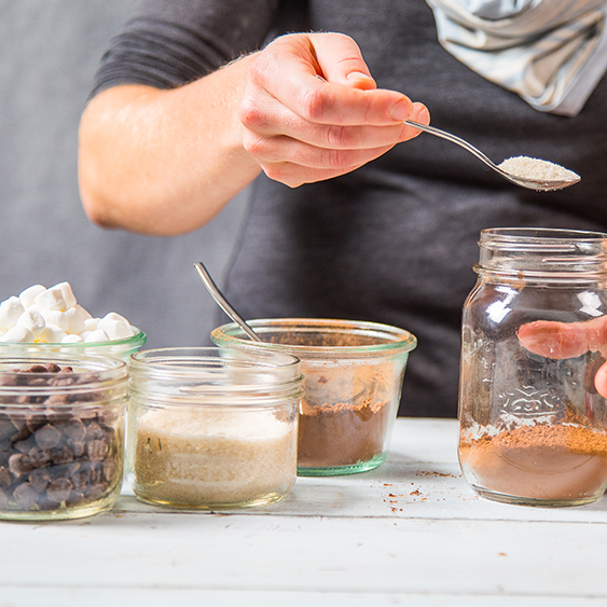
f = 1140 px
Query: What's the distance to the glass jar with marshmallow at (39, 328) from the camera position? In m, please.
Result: It's 0.562 m away.
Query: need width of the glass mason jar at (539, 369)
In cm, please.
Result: That'd be about 6.5 cm.
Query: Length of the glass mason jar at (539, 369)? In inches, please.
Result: close to 5.2 in
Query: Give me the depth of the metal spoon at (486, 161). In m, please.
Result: It's 0.601 m away.
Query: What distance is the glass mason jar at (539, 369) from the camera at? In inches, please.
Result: Roughly 21.6 in.
